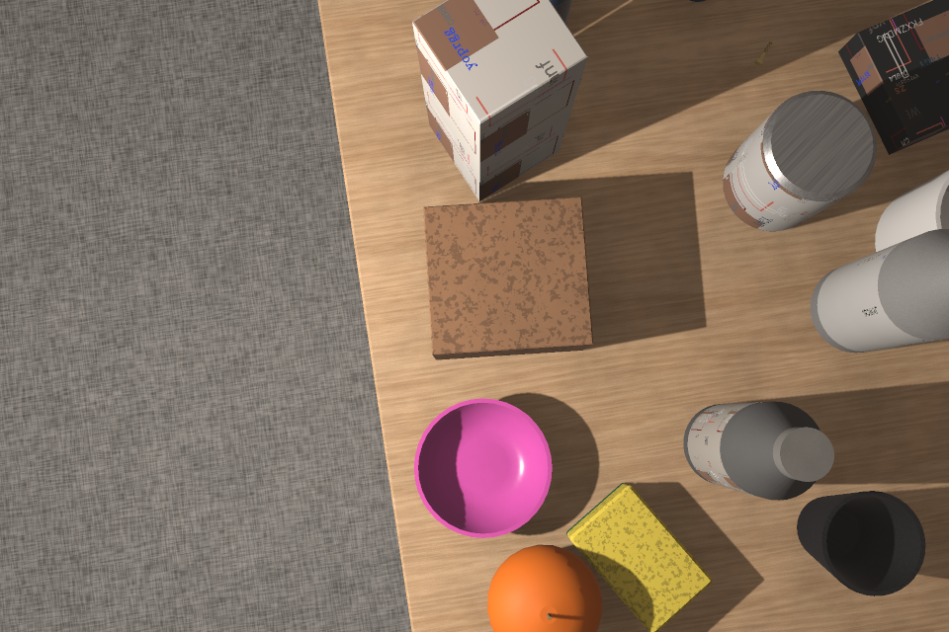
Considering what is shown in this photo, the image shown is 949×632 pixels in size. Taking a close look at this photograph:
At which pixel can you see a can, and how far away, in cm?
[800, 161], 61.3 cm

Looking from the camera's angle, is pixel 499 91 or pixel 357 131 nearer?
pixel 499 91

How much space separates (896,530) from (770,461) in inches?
6.48

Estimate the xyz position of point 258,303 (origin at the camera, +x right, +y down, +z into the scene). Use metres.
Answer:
(-0.369, -0.021, 1.623)

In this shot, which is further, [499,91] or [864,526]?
[864,526]

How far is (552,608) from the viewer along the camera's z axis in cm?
62.0

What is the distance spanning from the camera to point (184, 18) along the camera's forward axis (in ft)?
5.499

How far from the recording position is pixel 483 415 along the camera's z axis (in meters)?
0.693

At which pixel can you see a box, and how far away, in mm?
(507, 278), 651 mm

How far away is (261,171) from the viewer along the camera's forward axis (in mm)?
1647

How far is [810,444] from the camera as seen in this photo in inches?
20.69

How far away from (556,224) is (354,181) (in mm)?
168

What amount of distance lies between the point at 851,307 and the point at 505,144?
257mm

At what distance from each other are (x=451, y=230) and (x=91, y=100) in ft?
4.075

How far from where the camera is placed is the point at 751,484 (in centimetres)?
57.0

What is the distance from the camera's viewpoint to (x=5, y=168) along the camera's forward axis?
1649 millimetres

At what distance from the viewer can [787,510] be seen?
69.8 centimetres

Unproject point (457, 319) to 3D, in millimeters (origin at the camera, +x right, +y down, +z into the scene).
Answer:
(-12, 2, 648)

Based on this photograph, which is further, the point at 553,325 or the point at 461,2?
the point at 553,325
